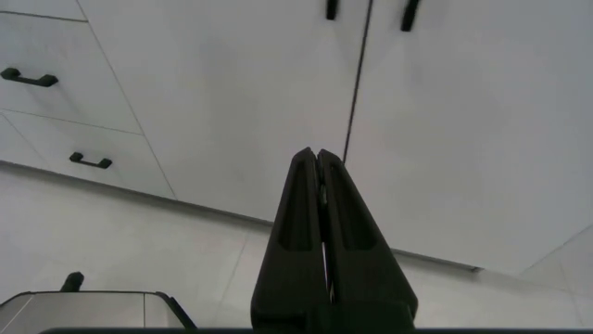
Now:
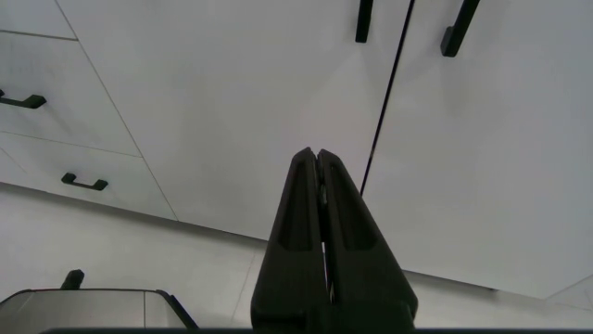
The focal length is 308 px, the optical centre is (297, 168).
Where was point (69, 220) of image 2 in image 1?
[76, 200]
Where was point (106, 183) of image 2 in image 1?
[110, 161]
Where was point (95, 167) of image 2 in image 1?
[101, 145]
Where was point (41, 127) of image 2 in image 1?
[52, 106]
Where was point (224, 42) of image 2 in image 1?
[215, 22]
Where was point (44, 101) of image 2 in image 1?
[55, 81]
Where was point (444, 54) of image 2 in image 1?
[402, 29]
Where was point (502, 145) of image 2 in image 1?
[463, 117]
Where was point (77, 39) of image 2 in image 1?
[87, 21]
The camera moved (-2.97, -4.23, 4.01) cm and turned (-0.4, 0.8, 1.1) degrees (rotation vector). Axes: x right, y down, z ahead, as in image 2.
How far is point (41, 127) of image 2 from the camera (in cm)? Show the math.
In image 1: (52, 106)
Lens distortion: small
Without the rotation = (52, 106) rotated by (0.4, -0.8, -1.1) degrees = (43, 108)
Disparity in y = 108 - 127 = -19 px
Pixels from centre = 108 - 168 = -60 px
Depth = (focal length * move down - pixels from centre * move ahead) / disparity = (308 * (-4.23) - (-60) * 4.01) / (-19) = (-1302.84 - (-240.6)) / (-19) = -1062.24 / (-19) = 55.9 cm
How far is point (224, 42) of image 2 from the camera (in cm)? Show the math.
In image 1: (215, 22)
Lens distortion: small
Without the rotation = (215, 22) rotated by (0.4, -0.8, -1.1) degrees = (207, 20)
Disparity in y = 20 - 42 = -22 px
Pixels from centre = 20 - 168 = -148 px
Depth = (focal length * move down - pixels from centre * move ahead) / disparity = (308 * (-4.23) - (-148) * 4.01) / (-22) = (-1302.84 - (-593.48)) / (-22) = -709.36 / (-22) = 32.2 cm
